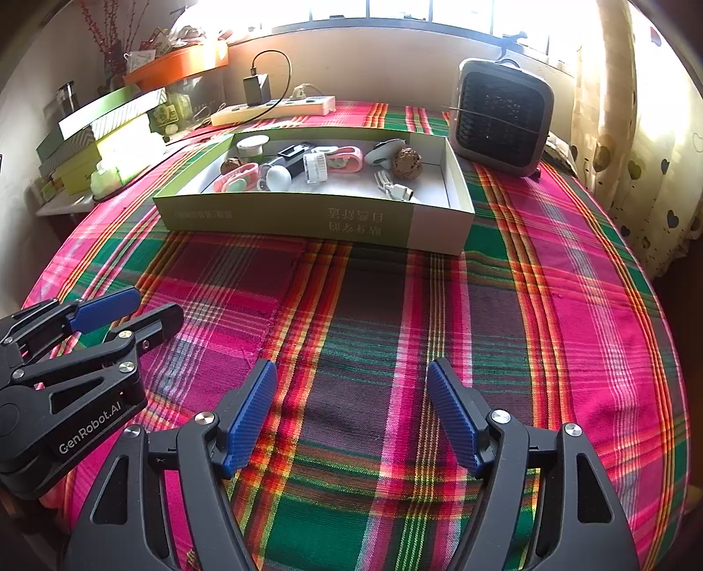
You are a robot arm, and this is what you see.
Give the depth of the point at (197, 387) relative to the camera. Answer in inches. Reply in plain English.
The distance from the camera to the point at (197, 387) comes out to 4.6 inches.
Give the depth of the point at (550, 286) relative to the camera. Answer in inches. Reply in plain English.
The distance from the camera to the point at (550, 286) comes out to 6.1 inches.
Give the depth of the point at (523, 213) relative to the camera. Answer in inches. Reply in plain English.
The distance from the camera to the point at (523, 213) comes out to 8.3 inches.
